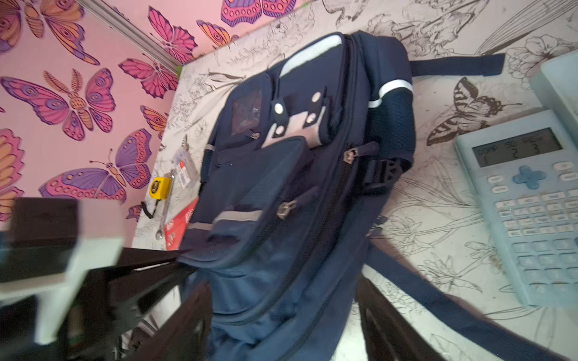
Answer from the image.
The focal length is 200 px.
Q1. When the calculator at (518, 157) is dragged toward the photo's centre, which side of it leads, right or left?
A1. left

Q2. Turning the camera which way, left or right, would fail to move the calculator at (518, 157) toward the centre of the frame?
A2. left

